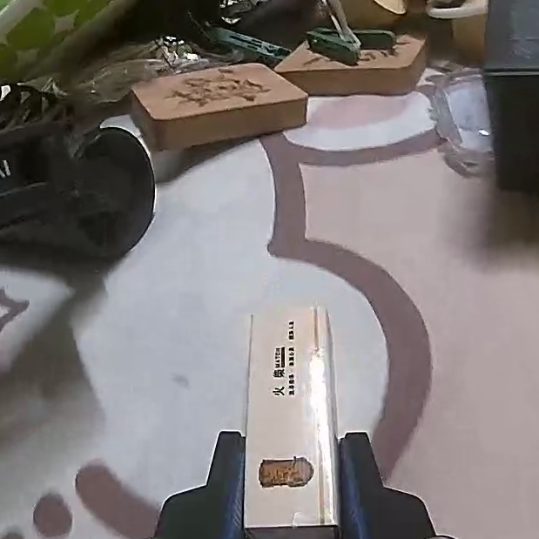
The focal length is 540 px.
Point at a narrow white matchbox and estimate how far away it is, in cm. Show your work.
Pixel: (293, 402)
Edges: (244, 426), (337, 425)
Size in pixels = √((337 − 244)² + (426 − 425)²) = 93 px
Physical size ≈ 2.0 cm
Distance from the camera = focal length × physical size / size in pixels = 540 × 2.0 / 93 = 11.6 cm
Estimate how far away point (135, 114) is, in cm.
23.9
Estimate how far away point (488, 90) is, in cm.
12.9
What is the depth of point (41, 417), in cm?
14.2
